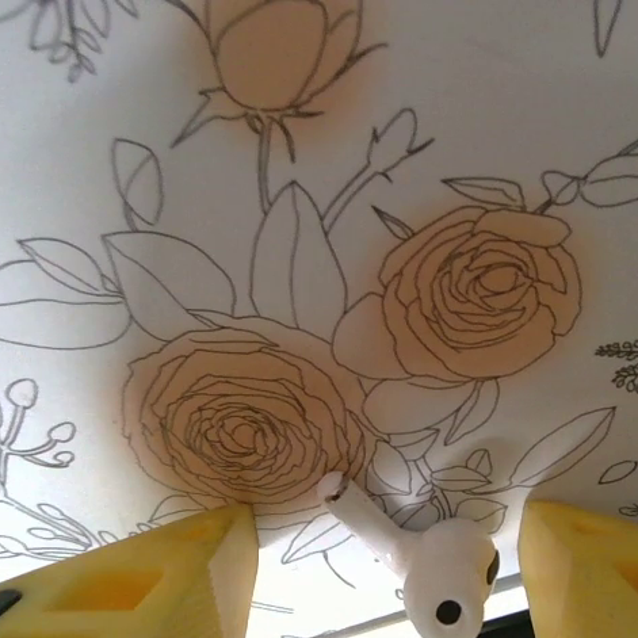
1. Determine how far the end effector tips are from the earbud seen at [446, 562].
1.4 cm
